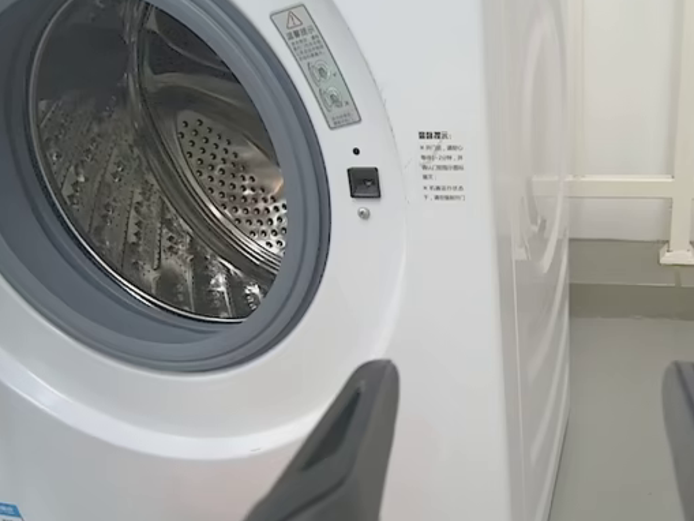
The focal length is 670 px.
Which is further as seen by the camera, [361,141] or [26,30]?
[26,30]

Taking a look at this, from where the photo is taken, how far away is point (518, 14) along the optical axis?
471 mm

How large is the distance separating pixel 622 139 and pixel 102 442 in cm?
100.8

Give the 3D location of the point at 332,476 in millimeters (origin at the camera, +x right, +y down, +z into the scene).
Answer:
(-2, 25, 81)

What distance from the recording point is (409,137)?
44.4 centimetres

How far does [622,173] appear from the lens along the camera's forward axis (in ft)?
4.085

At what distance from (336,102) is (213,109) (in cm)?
43.7

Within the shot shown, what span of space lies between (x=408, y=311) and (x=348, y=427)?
0.408 metres

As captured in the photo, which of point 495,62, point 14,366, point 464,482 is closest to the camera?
point 495,62

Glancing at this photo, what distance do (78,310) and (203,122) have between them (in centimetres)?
31.6

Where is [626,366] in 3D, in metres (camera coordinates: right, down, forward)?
(0.451, 0.175, 1.030)

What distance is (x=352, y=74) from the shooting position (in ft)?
1.513

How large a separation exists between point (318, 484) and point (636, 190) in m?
1.236

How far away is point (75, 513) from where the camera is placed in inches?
29.13

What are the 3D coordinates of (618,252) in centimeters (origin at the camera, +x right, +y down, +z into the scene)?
(54.4, -1.6, 128.5)

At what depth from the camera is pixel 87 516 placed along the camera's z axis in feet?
2.409

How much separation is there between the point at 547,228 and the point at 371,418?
60.6 centimetres

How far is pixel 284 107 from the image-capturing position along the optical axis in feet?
1.602

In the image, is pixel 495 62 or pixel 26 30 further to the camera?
pixel 26 30

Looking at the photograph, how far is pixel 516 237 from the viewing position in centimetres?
49.6

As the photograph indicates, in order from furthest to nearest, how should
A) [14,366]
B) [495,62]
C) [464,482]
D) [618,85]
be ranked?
[618,85]
[14,366]
[464,482]
[495,62]

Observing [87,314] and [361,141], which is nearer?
[361,141]

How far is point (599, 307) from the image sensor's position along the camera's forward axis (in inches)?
47.62
